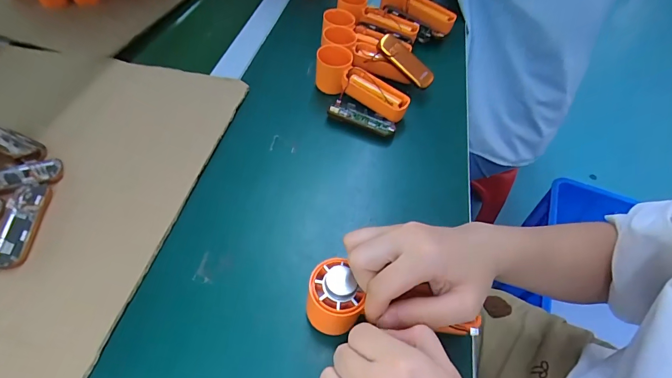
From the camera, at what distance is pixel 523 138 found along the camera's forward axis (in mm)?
706

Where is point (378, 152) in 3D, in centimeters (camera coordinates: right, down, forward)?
(4.7, -4.1, 39.6)

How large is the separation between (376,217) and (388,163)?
0.07 m

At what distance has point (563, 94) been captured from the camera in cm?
65.5

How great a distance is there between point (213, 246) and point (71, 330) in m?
0.12

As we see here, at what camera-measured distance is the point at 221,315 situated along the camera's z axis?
0.28 m

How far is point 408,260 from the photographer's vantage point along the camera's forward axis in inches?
8.90

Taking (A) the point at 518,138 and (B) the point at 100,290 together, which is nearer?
(B) the point at 100,290

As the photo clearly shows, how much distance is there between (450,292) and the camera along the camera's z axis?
23.2 cm

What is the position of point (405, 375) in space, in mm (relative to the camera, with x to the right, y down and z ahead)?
(35, 94, 179)

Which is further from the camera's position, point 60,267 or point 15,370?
point 60,267

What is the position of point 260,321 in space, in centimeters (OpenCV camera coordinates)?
(-6.1, 10.7, 28.4)

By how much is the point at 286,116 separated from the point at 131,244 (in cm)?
21.7

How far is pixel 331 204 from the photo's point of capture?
1.145 feet

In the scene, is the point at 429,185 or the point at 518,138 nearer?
the point at 429,185

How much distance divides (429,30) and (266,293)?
1.427 ft

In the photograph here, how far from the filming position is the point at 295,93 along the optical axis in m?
0.45

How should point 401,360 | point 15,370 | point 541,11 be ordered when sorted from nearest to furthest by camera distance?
1. point 401,360
2. point 15,370
3. point 541,11

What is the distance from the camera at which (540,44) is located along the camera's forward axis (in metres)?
0.62

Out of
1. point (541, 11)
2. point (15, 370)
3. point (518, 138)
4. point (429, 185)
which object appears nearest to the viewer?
point (15, 370)

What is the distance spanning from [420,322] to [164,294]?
202mm

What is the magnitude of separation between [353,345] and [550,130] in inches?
26.10

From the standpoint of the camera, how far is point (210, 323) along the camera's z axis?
0.909 ft
